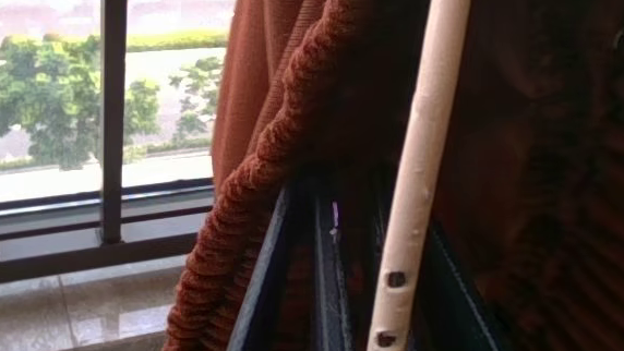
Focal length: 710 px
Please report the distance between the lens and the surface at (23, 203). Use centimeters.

79.8 cm

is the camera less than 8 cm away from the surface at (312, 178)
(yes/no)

no

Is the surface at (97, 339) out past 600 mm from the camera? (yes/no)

yes

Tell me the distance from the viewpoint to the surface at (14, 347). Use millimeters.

747 mm

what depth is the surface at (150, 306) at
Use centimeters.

82.1 cm

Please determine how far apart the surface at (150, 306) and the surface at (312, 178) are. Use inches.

28.7 in

